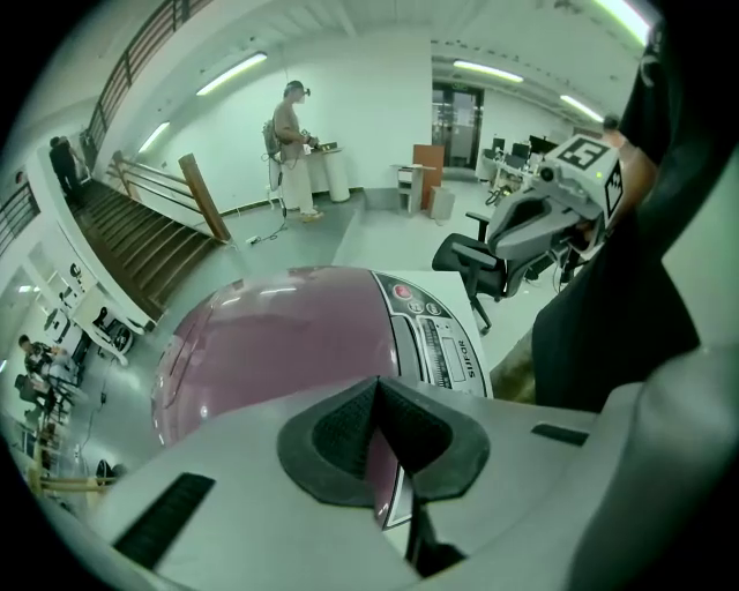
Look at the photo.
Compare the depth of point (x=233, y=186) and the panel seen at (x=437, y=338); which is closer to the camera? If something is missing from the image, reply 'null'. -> panel seen at (x=437, y=338)
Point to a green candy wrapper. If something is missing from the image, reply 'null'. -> null
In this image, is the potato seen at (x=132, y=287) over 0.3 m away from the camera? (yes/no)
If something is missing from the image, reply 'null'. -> null
